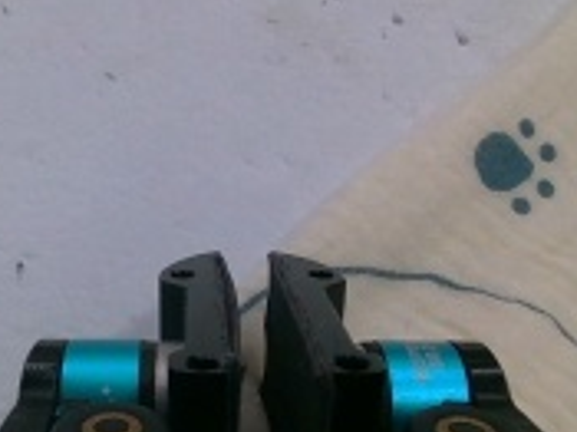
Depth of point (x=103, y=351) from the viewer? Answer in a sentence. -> The depth is 3.2 in.
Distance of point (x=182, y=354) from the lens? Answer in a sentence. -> The depth is 3.0 in.
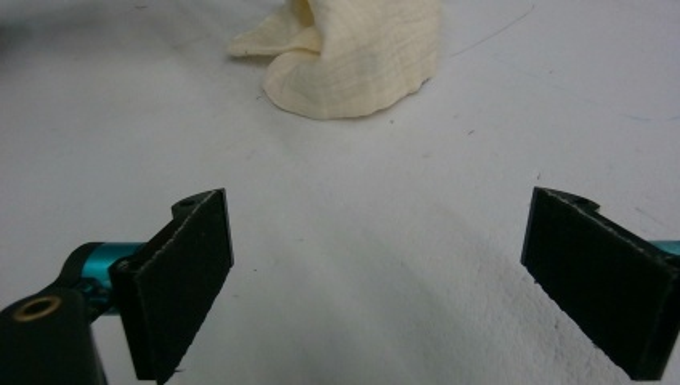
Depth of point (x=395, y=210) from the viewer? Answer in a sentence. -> The depth is 6.5 in.
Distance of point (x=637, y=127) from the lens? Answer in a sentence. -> The depth is 7.6 in.
